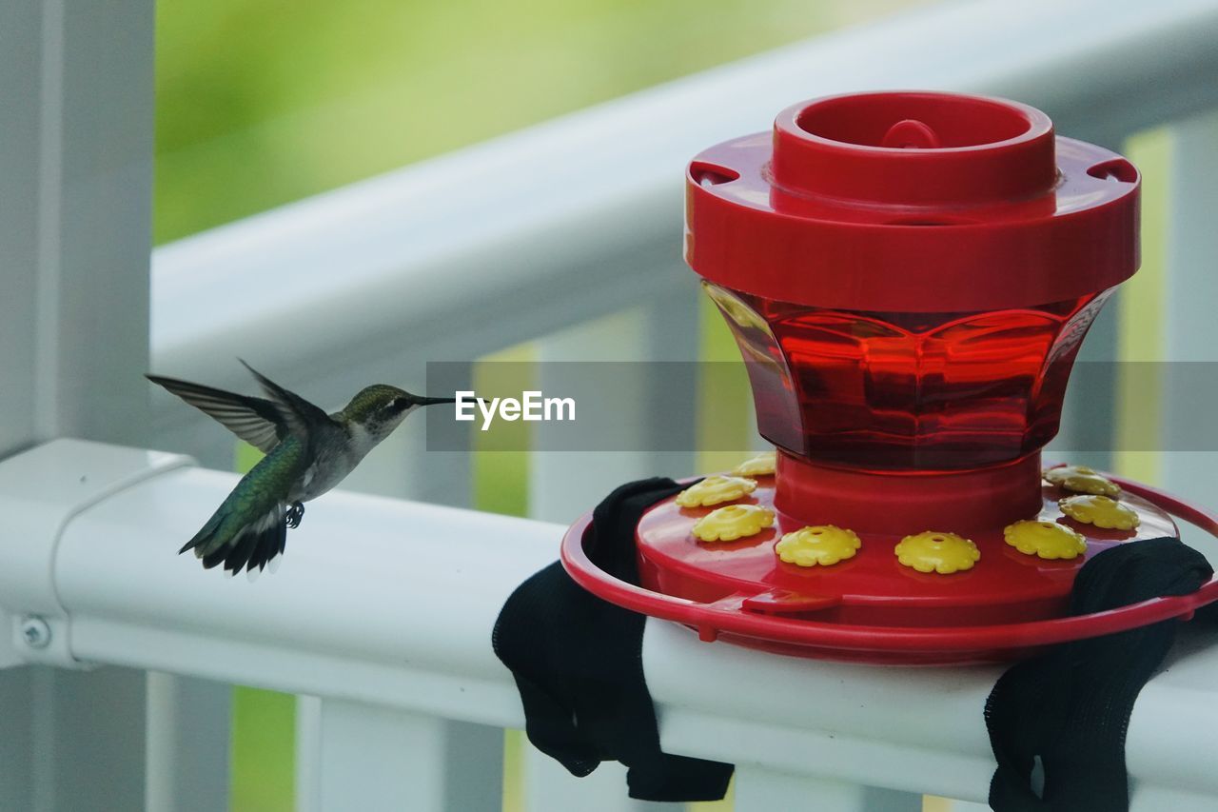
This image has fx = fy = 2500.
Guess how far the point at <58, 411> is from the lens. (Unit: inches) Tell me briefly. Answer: Approximately 38 inches.
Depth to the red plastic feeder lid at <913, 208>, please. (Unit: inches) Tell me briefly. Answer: The red plastic feeder lid at <913, 208> sits about 27 inches away.
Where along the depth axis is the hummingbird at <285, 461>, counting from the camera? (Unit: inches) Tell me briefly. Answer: 25 inches or so.
